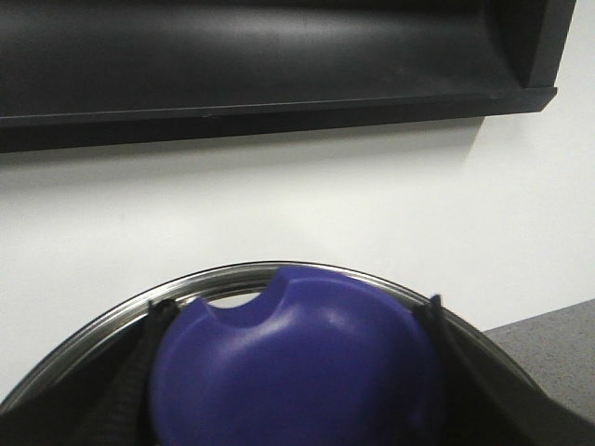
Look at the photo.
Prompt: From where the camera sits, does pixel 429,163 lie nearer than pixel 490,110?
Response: No.

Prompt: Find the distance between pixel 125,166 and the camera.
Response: Roughly 36.1 cm.

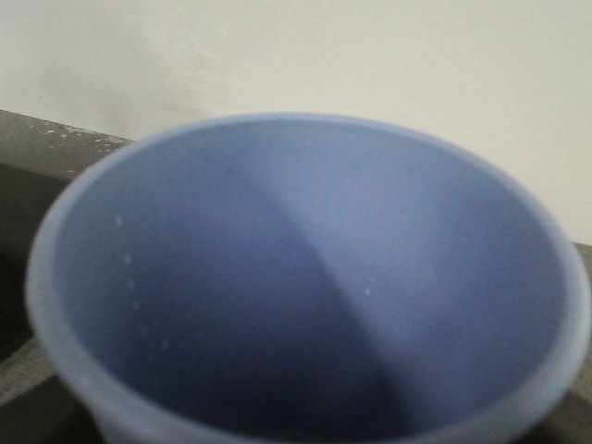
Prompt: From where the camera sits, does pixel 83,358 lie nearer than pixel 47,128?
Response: Yes.

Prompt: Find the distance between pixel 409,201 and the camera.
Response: Roughly 10.8 cm.

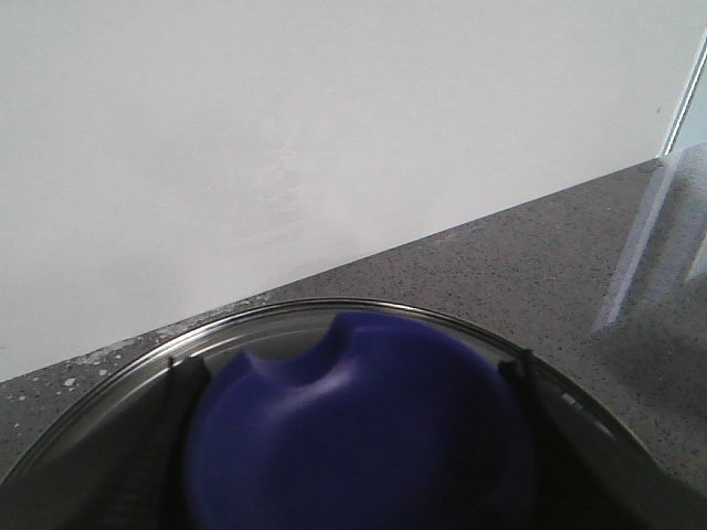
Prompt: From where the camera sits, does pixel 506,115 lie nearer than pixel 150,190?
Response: No.

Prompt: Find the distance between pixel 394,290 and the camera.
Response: Roughly 43.2 cm.

